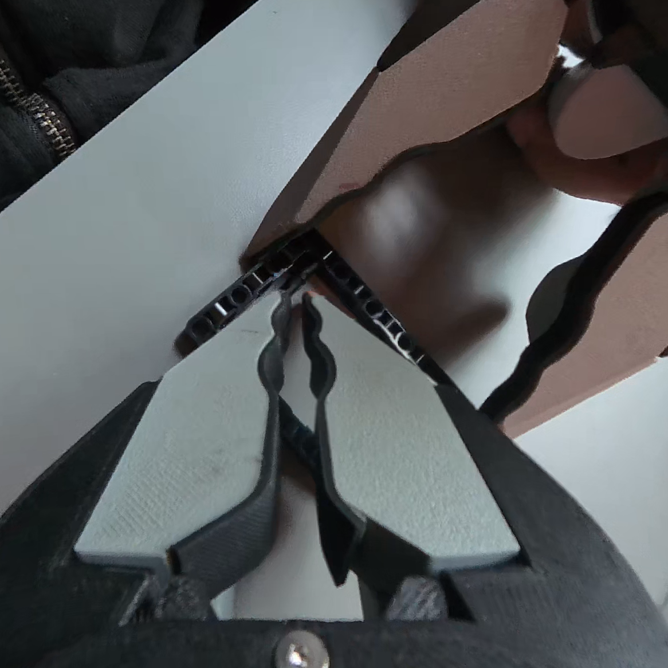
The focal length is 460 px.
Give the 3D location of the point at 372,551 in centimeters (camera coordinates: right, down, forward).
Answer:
(0.5, 3.2, 6.9)

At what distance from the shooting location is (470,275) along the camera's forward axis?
184 mm

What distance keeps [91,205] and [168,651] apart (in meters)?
0.13

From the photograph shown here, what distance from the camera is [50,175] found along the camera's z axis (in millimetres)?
134

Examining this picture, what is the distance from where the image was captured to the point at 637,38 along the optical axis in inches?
4.32

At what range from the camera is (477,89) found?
0.12 m

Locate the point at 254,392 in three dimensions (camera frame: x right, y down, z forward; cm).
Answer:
(-1.6, 1.2, 9.2)

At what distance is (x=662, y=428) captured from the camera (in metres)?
0.20

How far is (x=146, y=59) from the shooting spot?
162mm

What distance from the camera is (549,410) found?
14.1 centimetres

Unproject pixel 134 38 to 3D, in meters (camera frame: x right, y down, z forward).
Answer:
(-0.070, -0.103, 0.157)

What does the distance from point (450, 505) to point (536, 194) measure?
173mm

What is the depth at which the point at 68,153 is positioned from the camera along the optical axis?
0.464 ft

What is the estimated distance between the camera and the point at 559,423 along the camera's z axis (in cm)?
18.4
